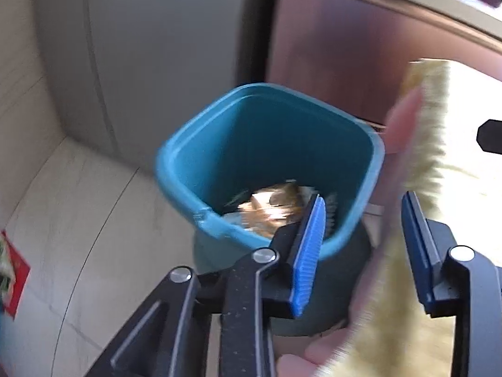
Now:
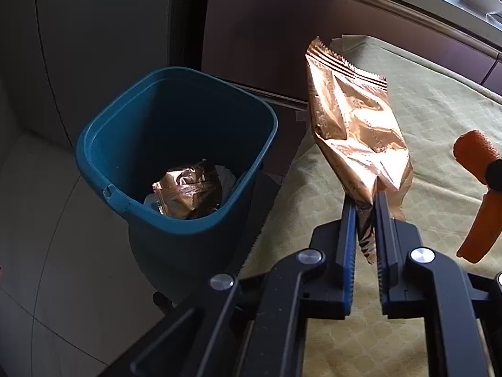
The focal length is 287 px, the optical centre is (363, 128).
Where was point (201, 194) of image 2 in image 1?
[291, 216]
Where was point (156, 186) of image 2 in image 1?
[245, 207]
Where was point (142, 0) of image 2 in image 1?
[208, 14]
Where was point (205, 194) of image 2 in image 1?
[296, 213]
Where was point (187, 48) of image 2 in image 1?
[252, 64]
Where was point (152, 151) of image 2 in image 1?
[230, 168]
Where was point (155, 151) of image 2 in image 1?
[233, 168]
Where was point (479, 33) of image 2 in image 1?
out of view
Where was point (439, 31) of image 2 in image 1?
out of view
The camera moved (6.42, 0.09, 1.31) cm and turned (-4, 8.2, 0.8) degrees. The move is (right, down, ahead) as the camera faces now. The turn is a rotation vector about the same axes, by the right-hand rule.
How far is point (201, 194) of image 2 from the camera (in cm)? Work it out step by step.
In image 1: (291, 216)
Lens distortion: too large to triangulate
Depth by eye ≈ 28.9 cm
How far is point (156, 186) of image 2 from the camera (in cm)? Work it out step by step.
In image 1: (245, 207)
Lens distortion: too large to triangulate
Depth by eye ≈ 24.7 cm
